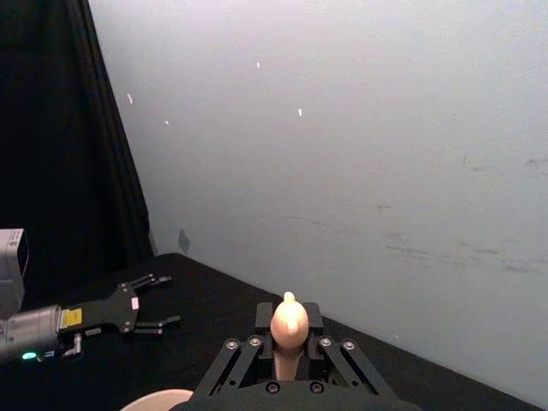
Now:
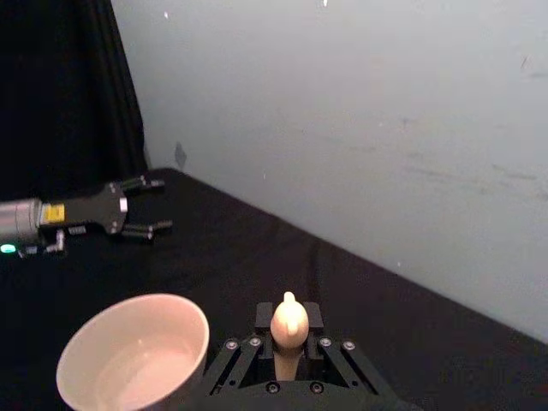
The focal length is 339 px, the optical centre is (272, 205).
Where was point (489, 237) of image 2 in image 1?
[471, 307]
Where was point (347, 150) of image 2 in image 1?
[334, 233]
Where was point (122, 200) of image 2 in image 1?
[134, 299]
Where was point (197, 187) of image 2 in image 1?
[201, 271]
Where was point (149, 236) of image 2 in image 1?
[159, 332]
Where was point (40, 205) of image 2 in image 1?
[60, 310]
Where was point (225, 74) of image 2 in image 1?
[221, 170]
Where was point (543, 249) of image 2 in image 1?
[519, 316]
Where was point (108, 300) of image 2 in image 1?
[120, 398]
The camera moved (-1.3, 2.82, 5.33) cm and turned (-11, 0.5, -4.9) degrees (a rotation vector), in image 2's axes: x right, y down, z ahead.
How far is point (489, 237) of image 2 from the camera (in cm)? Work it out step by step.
Same point in image 1: (471, 307)
Lens distortion: small
Without the rotation = (471, 307) rotated by (11, -0.5, 4.9) degrees = (453, 254)
Parallax in x = 453 - 489 = -36 px
Pixels from centre = 453 - 272 = 181 px
Depth = (focal length · move right - pixels from centre · move ahead) / parallax = (339 · (-1.3) - 181 · 5.33) / (-36) = (-440.7 - 964.73) / (-36) = -1405.43 / (-36) = 39.0 cm
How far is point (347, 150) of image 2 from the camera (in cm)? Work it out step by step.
Same point in image 1: (334, 233)
Lens distortion: small
Without the rotation = (334, 233) rotated by (11, -0.5, 4.9) degrees = (331, 173)
Parallax in y = 173 - 150 = 23 px
Pixels from centre = 173 - 205 = -32 px
Depth = (focal length · move down - pixels from centre · move ahead) / parallax = (339 · 2.82 - (-32) · 5.33) / 23 = (955.98 - (-170.56)) / 23 = 1126.54 / 23 = 49.0 cm
